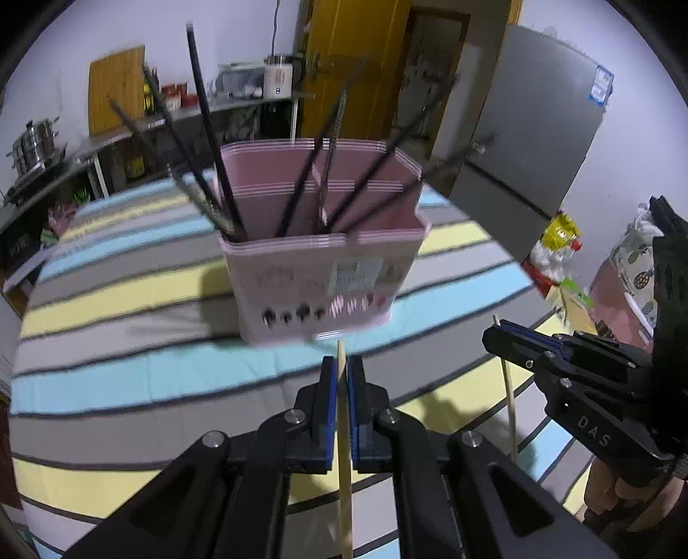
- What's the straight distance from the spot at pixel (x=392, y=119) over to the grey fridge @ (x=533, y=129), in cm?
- 276.6 cm.
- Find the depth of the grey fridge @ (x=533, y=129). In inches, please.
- 26.9 in.
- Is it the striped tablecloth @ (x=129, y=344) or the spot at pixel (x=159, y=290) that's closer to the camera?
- The striped tablecloth @ (x=129, y=344).
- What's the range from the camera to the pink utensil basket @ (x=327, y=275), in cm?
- 18.2 cm.
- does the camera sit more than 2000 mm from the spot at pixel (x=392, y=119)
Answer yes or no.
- Yes.
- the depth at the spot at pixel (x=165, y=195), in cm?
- 37.1 cm.
